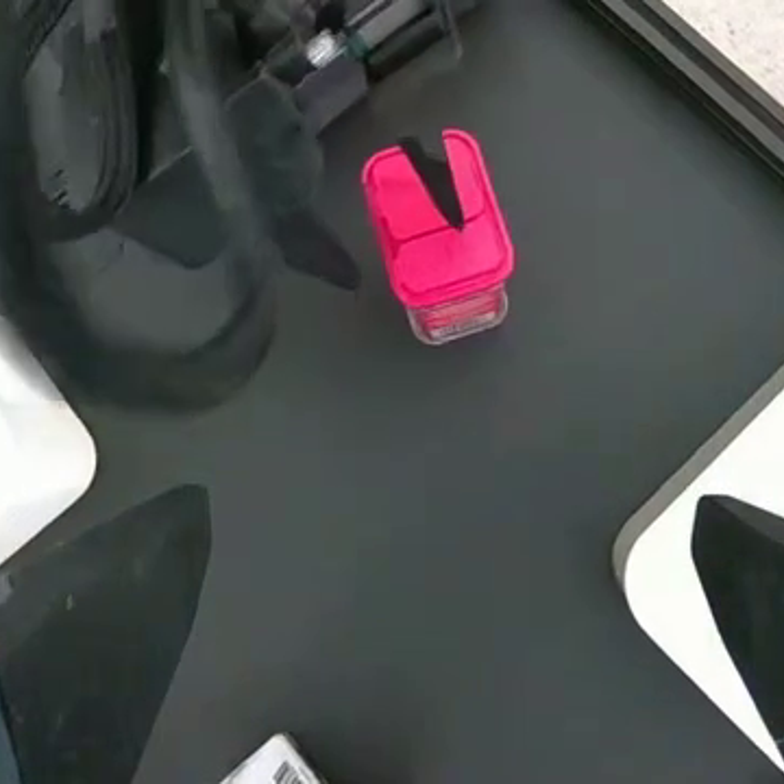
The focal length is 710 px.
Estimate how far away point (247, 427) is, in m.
0.360
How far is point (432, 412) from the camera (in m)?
0.349
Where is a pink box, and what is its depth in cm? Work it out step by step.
Position in the image: (449, 264)
Endpoints: (384, 255), (505, 218)
Span in the image = √((505 − 384)² + (255 − 218)²) = 127 px
Actual span ≈ 5.0 cm
Depth = focal length × actual span / span in the image = 710 × 5.0 / 127 = 28.0 cm
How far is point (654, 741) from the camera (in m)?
0.315
